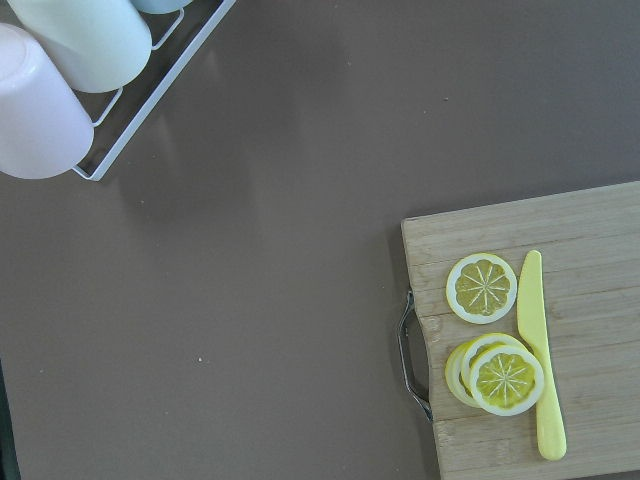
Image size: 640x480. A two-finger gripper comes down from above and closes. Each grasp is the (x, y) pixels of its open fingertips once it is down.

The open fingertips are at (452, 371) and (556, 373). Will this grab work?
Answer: No

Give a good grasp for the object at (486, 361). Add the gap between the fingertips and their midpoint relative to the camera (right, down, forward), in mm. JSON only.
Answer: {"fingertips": [[481, 414], [512, 328]], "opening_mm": 76, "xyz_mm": [146, 106, 384]}

